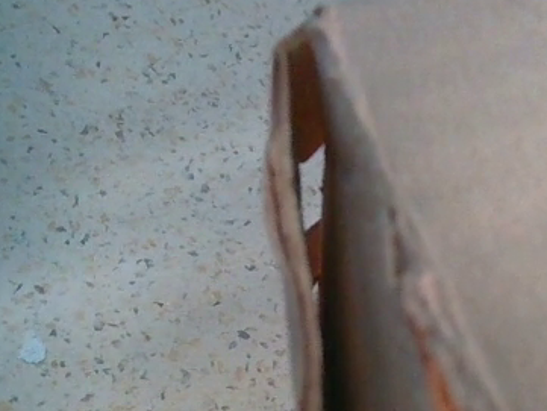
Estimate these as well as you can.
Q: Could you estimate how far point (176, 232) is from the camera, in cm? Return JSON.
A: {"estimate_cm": 22.4}
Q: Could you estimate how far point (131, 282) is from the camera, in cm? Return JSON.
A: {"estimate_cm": 21.3}
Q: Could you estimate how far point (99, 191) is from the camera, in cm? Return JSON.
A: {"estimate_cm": 21.6}
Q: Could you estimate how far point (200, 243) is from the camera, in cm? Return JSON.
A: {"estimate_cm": 22.7}
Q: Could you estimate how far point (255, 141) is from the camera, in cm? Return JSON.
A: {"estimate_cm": 24.8}
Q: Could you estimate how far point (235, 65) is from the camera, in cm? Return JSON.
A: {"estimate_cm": 25.2}
